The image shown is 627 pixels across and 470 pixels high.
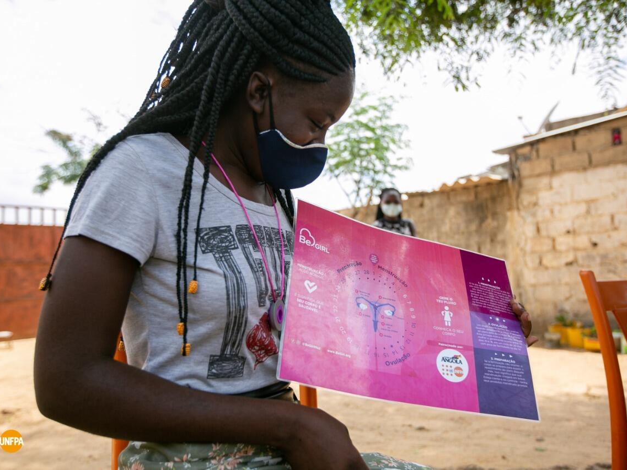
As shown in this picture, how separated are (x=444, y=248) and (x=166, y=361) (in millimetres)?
699

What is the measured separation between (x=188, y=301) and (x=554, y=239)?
798 cm

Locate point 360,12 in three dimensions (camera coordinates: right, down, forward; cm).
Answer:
(31, -146, 313)

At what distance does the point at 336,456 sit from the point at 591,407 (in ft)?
14.4

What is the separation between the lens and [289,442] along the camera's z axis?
32.4 inches

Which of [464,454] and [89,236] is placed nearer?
[89,236]

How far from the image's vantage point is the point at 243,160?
3.82 ft

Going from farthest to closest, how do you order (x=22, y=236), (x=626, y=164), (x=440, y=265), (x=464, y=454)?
(x=22, y=236), (x=626, y=164), (x=464, y=454), (x=440, y=265)

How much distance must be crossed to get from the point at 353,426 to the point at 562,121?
1399 centimetres

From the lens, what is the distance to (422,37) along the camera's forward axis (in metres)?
3.45

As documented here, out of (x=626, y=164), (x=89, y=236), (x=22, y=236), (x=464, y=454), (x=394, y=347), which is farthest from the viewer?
(x=22, y=236)

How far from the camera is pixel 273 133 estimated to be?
1093 mm

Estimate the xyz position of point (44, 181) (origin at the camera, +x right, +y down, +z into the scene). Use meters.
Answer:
(-9.81, -1.95, 17.37)

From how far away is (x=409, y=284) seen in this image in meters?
1.10

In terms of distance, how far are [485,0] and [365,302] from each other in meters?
3.72

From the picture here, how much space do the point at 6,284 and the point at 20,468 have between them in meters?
7.92

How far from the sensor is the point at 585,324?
24.3 feet

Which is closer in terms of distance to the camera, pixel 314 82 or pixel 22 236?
pixel 314 82

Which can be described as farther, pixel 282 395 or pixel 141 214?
pixel 282 395

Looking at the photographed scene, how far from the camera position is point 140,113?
3.92ft

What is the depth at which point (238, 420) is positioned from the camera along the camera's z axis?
82 centimetres

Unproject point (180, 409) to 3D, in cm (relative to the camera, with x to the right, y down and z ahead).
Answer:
(-23, 30, 81)

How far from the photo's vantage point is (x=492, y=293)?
1.24m
